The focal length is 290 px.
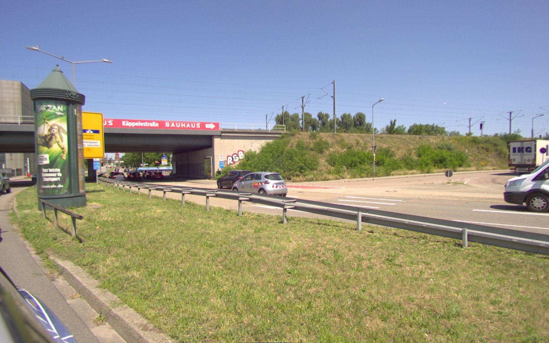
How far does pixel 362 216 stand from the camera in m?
6.28

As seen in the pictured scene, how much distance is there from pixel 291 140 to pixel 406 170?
15582 mm

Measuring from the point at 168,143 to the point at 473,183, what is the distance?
1382 inches

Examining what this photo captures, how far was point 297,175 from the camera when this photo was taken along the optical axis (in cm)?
3296

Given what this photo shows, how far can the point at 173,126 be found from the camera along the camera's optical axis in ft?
123

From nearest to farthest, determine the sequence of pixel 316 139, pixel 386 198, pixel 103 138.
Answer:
pixel 386 198, pixel 103 138, pixel 316 139

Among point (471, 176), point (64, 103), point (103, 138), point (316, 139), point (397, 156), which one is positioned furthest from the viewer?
point (397, 156)

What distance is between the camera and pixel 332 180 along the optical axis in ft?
105

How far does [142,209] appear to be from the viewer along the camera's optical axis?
35.3 feet

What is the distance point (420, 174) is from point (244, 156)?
75.4ft

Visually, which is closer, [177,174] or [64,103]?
[64,103]

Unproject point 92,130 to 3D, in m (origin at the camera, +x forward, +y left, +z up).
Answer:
(19.08, 11.90, 2.59)

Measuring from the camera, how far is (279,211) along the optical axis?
1088 cm

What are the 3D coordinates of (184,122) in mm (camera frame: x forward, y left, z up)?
(37652, 11284, 6192)

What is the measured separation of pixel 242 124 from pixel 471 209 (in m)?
33.0

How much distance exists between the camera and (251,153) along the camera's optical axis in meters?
38.7

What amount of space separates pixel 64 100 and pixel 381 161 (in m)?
36.3

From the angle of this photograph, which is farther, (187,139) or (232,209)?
(187,139)

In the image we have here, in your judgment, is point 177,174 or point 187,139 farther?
point 177,174

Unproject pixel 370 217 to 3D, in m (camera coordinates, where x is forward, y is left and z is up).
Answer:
(6.25, -2.19, -0.99)

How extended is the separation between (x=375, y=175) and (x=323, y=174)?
20.7 feet

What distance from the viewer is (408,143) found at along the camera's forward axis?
4914cm

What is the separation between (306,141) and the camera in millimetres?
41256
